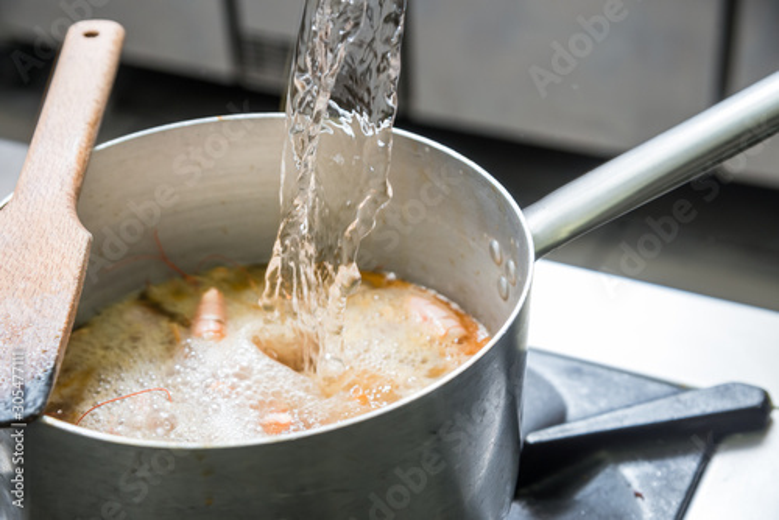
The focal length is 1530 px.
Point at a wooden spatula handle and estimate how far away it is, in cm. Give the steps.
Pixel: (70, 115)
Edge pixels: (47, 204), (102, 21)
Apparent size = sqrt((102 - 47)^2 + (204 - 21)^2) = 191 px
Physical size ≈ 8.8 cm
Depth = focal length * physical size / apparent size = 1530 * 8.8 / 191 = 70.5 cm
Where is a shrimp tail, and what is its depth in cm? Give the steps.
Pixel: (211, 316)
Edge pixels: (206, 338), (214, 287)
Apparent size = sqrt((214 - 206)^2 + (338 - 287)^2) = 52 px
Physical size ≈ 2.7 cm
Depth = focal length * physical size / apparent size = 1530 * 2.7 / 52 = 79.4 cm
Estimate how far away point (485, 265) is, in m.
0.741
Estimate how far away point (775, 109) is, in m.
0.631
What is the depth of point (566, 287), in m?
0.801
